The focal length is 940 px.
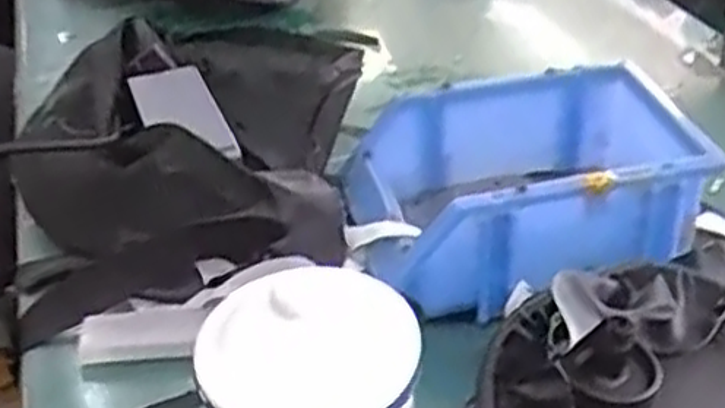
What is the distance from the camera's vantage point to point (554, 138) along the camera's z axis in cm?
57.2

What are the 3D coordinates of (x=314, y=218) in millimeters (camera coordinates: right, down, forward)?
(-26, 8, 504)

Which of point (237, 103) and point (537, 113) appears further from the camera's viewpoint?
point (237, 103)

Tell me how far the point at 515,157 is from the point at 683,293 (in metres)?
0.20

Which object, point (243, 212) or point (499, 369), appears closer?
point (499, 369)

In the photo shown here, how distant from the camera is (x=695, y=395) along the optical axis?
36.4 centimetres

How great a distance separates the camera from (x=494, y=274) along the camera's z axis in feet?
1.55

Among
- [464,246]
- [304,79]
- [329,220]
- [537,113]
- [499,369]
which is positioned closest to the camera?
[499,369]

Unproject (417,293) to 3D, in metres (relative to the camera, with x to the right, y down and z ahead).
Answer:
(0.028, 0.045, 0.472)

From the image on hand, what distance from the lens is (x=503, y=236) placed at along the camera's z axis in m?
0.46

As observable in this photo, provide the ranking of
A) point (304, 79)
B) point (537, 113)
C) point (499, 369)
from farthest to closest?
point (304, 79), point (537, 113), point (499, 369)

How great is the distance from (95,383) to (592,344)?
0.815 feet

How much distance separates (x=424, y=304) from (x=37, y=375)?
0.652 feet

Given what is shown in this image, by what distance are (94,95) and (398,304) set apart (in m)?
0.37

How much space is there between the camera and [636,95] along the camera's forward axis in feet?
1.84

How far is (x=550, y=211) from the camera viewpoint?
460 millimetres

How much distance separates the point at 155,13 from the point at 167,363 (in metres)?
0.55

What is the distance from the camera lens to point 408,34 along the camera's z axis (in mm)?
1326

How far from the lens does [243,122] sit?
64.5cm

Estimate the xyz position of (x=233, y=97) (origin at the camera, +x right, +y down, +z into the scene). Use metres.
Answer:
(-0.092, -0.076, 0.667)

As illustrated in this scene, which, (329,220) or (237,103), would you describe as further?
(237,103)

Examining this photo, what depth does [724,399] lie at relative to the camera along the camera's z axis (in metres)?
0.36

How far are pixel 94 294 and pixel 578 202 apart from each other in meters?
0.25
